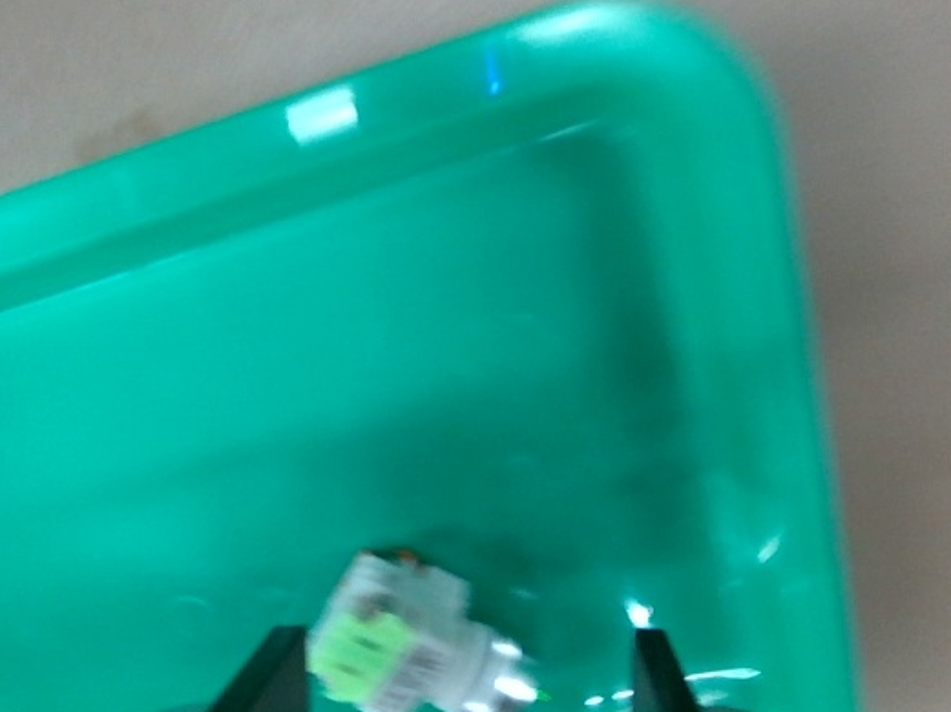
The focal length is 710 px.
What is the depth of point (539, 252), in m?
0.18
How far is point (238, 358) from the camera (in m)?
0.20
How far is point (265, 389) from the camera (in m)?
0.20
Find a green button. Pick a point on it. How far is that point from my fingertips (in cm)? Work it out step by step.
Where the fingertips would meet: pixel (470, 656), depth ≈ 16.4 cm
Green button: pixel (409, 641), depth ≈ 20.6 cm
Forward = object depth - fingertip depth = 20.6 - 16.4 = 4.2 cm
Right of the fingertips ≈ -2.0 cm
Down from the fingertips ≈ 1.2 cm
Straight-line distance = sqrt(forward^2 + right^2 + down^2) = sqrt(4.2^2 + (-2.0)^2 + 1.2^2) = 4.8 cm
